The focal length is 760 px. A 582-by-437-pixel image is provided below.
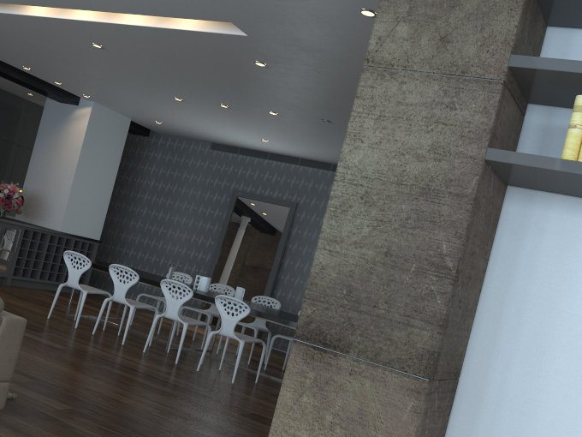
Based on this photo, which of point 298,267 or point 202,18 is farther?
point 298,267

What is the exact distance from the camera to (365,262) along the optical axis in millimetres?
2606

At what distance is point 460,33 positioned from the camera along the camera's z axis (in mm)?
2600

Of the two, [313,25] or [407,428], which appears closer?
[407,428]

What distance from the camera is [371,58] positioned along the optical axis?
8.96ft

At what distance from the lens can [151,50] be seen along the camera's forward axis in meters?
7.58

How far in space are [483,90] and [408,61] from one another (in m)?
0.29

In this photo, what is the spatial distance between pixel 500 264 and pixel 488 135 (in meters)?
0.55

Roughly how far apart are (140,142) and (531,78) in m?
11.5

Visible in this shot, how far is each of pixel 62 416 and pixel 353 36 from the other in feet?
10.8

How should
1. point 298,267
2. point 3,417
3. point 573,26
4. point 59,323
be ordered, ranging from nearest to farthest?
point 573,26
point 3,417
point 59,323
point 298,267

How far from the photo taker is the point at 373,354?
253cm

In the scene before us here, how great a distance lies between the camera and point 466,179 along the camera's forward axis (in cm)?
250

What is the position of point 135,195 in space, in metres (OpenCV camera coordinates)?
(-2.73, -0.40, 13.34)

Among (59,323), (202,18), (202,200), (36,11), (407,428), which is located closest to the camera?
(407,428)

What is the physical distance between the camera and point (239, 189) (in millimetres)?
12423

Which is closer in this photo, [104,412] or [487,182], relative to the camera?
[487,182]

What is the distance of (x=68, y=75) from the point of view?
33.1ft

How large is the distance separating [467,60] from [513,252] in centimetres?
72

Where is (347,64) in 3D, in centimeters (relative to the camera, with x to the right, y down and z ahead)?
(47, -127, 633)

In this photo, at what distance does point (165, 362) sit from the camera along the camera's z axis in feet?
25.5

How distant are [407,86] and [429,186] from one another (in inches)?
14.3

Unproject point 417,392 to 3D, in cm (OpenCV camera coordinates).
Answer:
(41, 56, 245)
